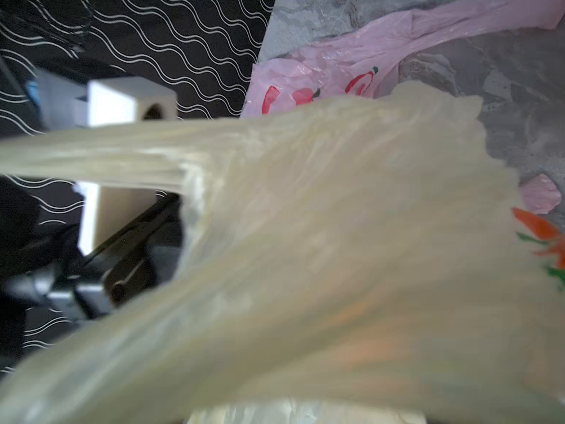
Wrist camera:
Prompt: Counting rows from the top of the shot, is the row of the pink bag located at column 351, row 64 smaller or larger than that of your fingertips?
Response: smaller

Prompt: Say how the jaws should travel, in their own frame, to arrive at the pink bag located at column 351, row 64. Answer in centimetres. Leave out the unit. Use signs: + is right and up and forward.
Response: 6.3, 10.0, 34.6

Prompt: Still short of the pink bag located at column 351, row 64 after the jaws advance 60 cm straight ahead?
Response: no

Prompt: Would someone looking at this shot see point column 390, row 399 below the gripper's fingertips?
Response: yes

